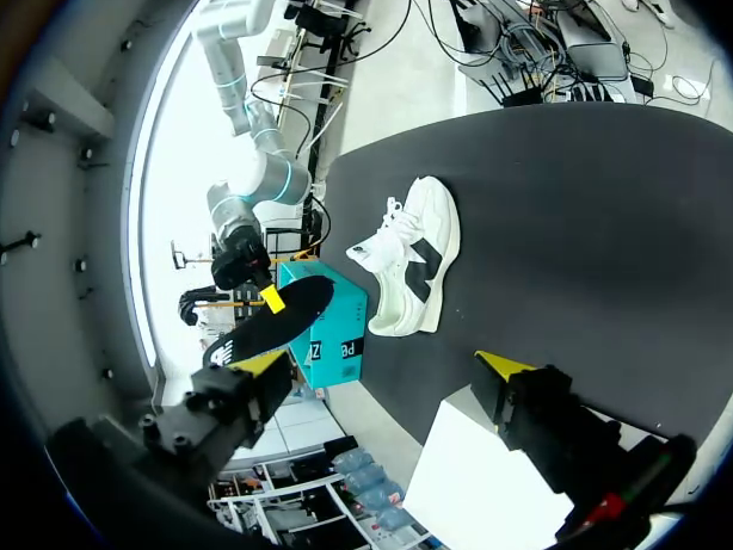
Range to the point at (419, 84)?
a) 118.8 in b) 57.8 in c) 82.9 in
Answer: b
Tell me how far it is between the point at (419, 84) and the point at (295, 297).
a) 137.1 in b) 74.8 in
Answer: b
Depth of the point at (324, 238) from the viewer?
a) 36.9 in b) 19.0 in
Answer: a
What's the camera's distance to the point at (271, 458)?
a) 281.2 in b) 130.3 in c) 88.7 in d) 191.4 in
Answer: c
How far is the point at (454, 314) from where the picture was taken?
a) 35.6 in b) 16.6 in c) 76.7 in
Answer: b
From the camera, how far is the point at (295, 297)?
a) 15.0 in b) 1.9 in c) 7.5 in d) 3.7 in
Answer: a
